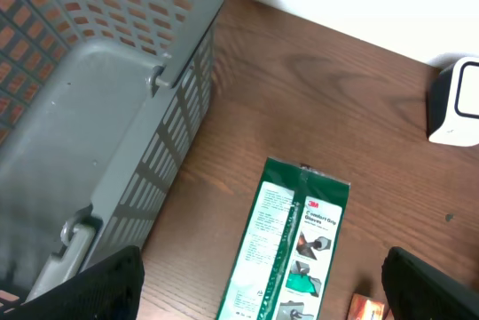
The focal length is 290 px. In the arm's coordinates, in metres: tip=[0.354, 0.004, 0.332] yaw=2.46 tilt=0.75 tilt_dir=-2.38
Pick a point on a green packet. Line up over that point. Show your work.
Green packet: at (278, 281)
Going straight down, the gripper lands at: (232, 247)
Offset right in the image: about 0.064 m
Offset up in the image: about -0.044 m
Image right, in the arm's axes = (cos(yaw), sin(yaw)) = (cos(2.46), sin(2.46)) = (-0.777, 0.630)
Image up, in the arm's axes = (-sin(yaw), cos(yaw)) = (-0.630, -0.777)
Move = offset right * image right + offset up * image up = 0.064 * (-0.777, 0.630) + (-0.044) * (-0.630, -0.777) = (-0.022, 0.075) m
New position = tip + move = (0.354, 0.004) + (-0.022, 0.075) = (0.332, 0.079) m
Distance to move = sqrt((-0.022)^2 + 0.075^2) = 0.078 m
Lined up to begin with (within 0.02 m)? 0.078 >= 0.02, so no
